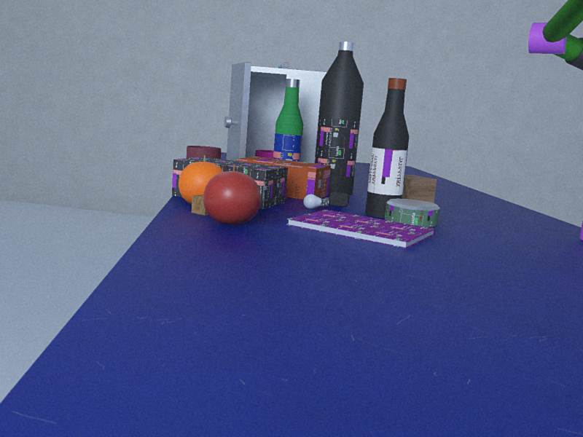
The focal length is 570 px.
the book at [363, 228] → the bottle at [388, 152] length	189 millimetres
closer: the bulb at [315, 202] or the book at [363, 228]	The book
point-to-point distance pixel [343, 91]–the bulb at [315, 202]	291 millimetres
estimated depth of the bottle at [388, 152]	935 millimetres
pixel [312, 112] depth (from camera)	1311 millimetres
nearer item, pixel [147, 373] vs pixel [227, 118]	Pixel [147, 373]
